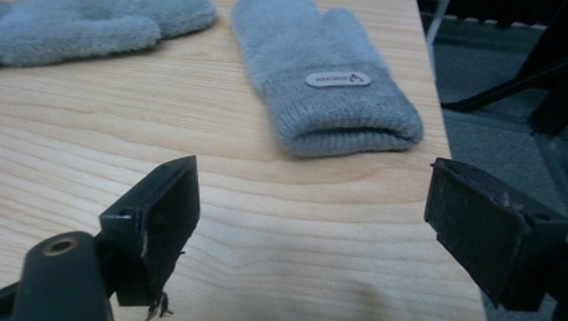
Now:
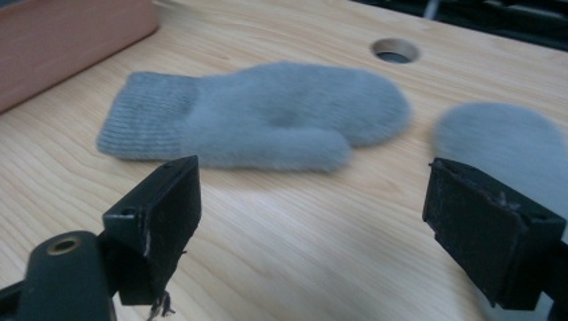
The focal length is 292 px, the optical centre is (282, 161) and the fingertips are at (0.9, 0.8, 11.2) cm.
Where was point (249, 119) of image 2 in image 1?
[62, 13]
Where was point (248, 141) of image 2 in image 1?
[62, 27]
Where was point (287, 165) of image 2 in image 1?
[104, 43]
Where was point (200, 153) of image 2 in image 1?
[16, 44]
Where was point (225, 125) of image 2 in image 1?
[39, 19]
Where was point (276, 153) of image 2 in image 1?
[91, 34]
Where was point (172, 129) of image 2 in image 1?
out of view
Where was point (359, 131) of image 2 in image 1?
[168, 19]
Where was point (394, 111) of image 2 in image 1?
[196, 5]
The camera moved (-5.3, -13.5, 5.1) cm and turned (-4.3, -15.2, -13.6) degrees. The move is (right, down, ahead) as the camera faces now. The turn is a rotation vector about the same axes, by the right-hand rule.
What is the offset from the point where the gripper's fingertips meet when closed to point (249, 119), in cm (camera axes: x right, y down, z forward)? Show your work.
In image 1: (62, 13)
Lens distortion: small
With the camera's turn undone = (62, 13) rotated by (4.3, 15.2, 13.6) degrees = (196, -29)
Shift in y = -29 - 119 = -148 px
Pixels from centre = -29 - 161 = -190 px
Depth = (focal length · move down - pixels from centre · move ahead) / shift = (292 · (-13.5) - (-190) · 5.1) / (-148) = (-3942 - (-969)) / (-148) = -2973 / (-148) = 20.1 cm
Right of the camera = (x - centre x) · depth / focal length = (249 - 282) · 20.1 / 292 = -2.3 cm
Down from the camera = (y - centre y) · depth / focal length = (119 - 161) · 20.1 / 292 = -2.9 cm
Offset = (right, down, depth) - fingertips = (-2.3, -2.9, 20.1) - (0.9, 0.8, 11.2) = (-3.2, -3.7, 8.9) cm
Between the fingers? no
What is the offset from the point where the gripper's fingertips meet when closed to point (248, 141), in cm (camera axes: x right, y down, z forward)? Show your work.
In image 1: (62, 27)
Lens distortion: small
With the camera's turn undone = (62, 27) rotated by (4.3, 15.2, 13.6) degrees = (193, -16)
Shift in y = -16 - 141 = -157 px
Pixels from centre = -16 - 161 = -177 px
Depth = (focal length · move down - pixels from centre · move ahead) / shift = (292 · (-13.5) - (-177) · 5.1) / (-157) = (-3942 - (-902.7)) / (-157) = -3039.3 / (-157) = 19.4 cm
Right of the camera = (x - centre x) · depth / focal length = (248 - 282) · 19.4 / 292 = -2.3 cm
Down from the camera = (y - centre y) · depth / focal length = (141 - 161) · 19.4 / 292 = -1.3 cm
Offset = (right, down, depth) - fingertips = (-2.3, -1.3, 19.4) - (0.9, 0.8, 11.2) = (-3.2, -2.1, 8.2) cm
Between the fingers? no
